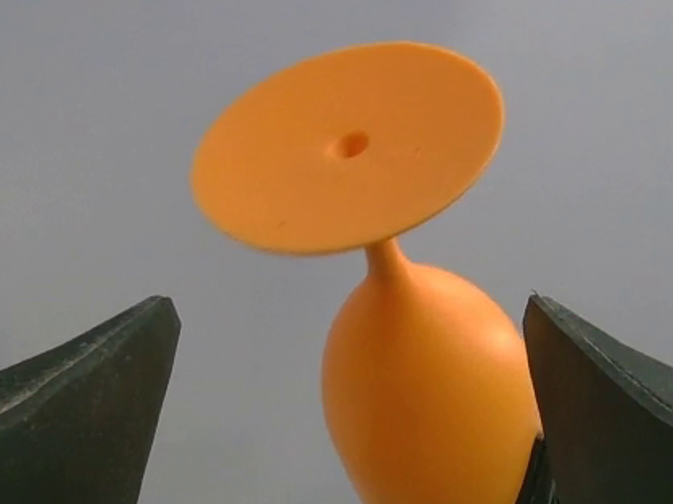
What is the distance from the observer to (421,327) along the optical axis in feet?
0.610

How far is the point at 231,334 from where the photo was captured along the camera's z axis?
0.665 m

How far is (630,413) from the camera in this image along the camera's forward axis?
0.086m

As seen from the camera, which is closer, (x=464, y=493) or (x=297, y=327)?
(x=464, y=493)

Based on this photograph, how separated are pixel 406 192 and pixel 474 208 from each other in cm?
49.8

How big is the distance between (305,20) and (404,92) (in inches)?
21.16

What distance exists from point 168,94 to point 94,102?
85 mm

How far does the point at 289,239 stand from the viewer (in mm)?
126

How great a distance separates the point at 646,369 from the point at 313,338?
56.1 centimetres

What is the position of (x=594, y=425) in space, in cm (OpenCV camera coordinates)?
(4.2, 2.8, 10.0)

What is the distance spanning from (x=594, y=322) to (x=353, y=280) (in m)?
0.237

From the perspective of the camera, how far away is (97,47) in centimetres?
68.9

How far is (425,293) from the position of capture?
0.612 ft

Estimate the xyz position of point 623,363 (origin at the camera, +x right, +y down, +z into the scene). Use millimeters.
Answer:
(46, 18, 98)

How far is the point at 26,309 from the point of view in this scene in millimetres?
706

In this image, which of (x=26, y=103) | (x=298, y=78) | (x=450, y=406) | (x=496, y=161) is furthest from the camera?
(x=26, y=103)

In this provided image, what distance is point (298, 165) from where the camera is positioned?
14.1 cm

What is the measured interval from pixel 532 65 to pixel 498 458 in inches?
18.93

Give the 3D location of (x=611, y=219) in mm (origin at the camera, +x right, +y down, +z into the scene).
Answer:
(260, -30, 580)

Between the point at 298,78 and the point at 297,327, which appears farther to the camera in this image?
the point at 297,327

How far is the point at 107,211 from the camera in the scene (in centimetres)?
69.0

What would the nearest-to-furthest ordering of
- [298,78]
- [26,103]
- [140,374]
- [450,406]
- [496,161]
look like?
1. [140,374]
2. [298,78]
3. [450,406]
4. [496,161]
5. [26,103]

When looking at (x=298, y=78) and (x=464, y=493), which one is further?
(x=464, y=493)
